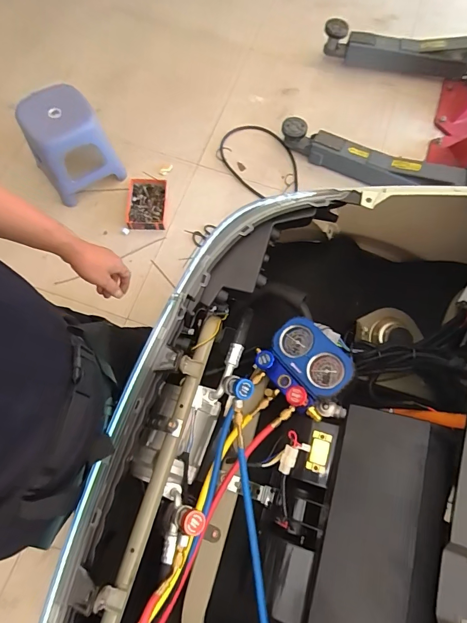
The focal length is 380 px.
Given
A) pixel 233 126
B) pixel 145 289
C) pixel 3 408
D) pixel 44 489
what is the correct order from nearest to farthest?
pixel 3 408 → pixel 44 489 → pixel 145 289 → pixel 233 126

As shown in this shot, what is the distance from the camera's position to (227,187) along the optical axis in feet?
5.624

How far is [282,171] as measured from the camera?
1.749 m

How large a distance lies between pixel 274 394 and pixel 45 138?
4.391 feet

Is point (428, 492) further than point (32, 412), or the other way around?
point (428, 492)

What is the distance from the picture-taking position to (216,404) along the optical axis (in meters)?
0.666

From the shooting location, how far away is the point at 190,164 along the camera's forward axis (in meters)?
1.735

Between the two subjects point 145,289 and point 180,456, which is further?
point 145,289

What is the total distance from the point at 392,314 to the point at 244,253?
0.344 m

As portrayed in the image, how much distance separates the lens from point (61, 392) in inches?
15.12

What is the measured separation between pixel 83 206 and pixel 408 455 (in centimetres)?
151.3

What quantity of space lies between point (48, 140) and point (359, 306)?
4.196 feet

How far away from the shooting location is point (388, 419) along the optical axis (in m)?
0.593

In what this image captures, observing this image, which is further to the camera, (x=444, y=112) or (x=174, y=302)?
(x=444, y=112)

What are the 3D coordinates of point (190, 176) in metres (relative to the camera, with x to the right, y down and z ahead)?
(-0.196, -0.622, 1.735)

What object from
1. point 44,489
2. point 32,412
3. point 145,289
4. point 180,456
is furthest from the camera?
point 145,289

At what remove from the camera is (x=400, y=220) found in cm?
86.7

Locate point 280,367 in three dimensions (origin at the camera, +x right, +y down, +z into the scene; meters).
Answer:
(0.083, 0.099, 0.669)

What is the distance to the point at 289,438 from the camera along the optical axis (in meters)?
0.626

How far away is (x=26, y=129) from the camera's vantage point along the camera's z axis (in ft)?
4.614

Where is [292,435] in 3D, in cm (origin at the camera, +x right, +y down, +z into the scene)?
(9.8, 20.5, 62.5)

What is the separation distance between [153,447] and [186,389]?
121 mm

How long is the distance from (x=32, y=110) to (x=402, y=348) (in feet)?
5.002
